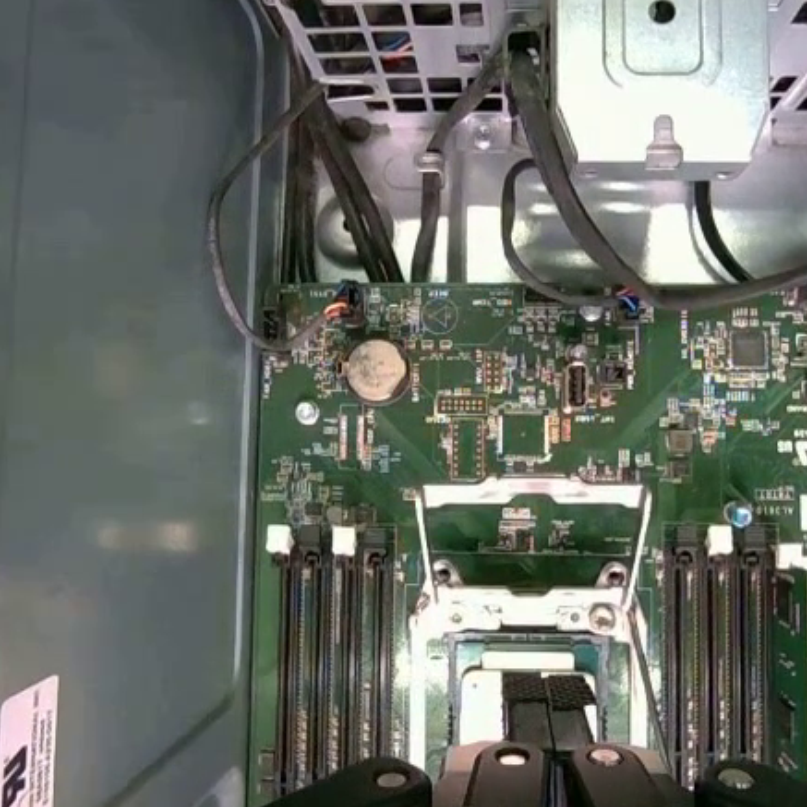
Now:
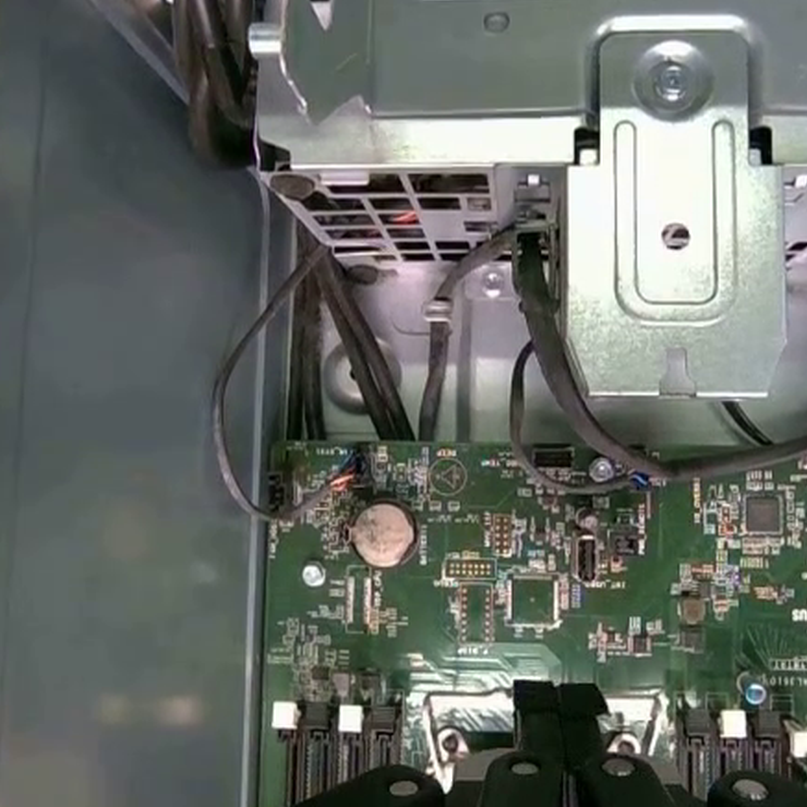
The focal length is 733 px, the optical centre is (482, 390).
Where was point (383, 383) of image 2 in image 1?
[375, 231]
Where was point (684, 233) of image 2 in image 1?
[669, 8]
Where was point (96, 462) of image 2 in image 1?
[96, 210]
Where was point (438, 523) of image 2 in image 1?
[430, 361]
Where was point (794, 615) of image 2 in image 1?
[780, 447]
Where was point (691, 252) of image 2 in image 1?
[677, 25]
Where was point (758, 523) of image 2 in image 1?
[743, 358]
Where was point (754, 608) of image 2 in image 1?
[740, 440]
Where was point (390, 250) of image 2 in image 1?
[383, 92]
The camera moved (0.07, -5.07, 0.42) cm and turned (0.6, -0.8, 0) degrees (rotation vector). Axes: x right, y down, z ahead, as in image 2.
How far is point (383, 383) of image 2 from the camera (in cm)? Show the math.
Same point in image 1: (375, 231)
Lens distortion: small
Corrected for the turn = (375, 231) rotated by (-0.6, 0.8, 0) degrees = (386, 239)
Disparity in y = 239 - 383 = -144 px
Pixels from centre = 239 - 390 = -151 px
Depth = (focal length * move down - pixels from centre * move ahead) / disparity = (733 * (-5.07) - (-151) * 0.42) / (-144) = (-3716.31 - (-63.42)) / (-144) = -3652.89 / (-144) = 25.4 cm
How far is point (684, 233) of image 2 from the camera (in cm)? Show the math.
Same point in image 1: (669, 8)
Lens distortion: small
Corrected for the turn = (669, 8) rotated by (-0.6, 0.8, 0) degrees = (679, 16)
Disparity in y = 16 - 233 = -217 px
Pixels from centre = 16 - 390 = -374 px
Depth = (focal length * move down - pixels from centre * move ahead) / disparity = (733 * (-5.07) - (-374) * 0.42) / (-217) = (-3716.31 - (-157.08)) / (-217) = -3559.23 / (-217) = 16.4 cm
